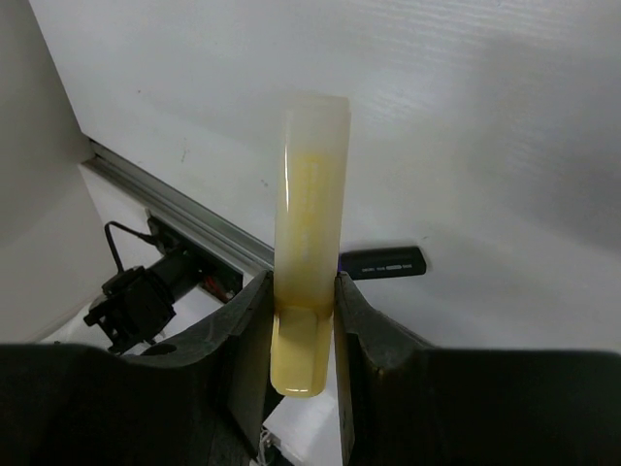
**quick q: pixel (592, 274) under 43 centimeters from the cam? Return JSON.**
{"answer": true}

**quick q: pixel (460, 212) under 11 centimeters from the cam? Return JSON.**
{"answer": false}

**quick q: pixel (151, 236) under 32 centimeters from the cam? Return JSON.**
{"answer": false}

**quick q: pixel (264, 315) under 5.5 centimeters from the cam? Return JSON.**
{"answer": false}

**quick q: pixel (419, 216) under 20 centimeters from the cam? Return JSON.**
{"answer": false}

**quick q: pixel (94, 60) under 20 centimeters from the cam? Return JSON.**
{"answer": false}

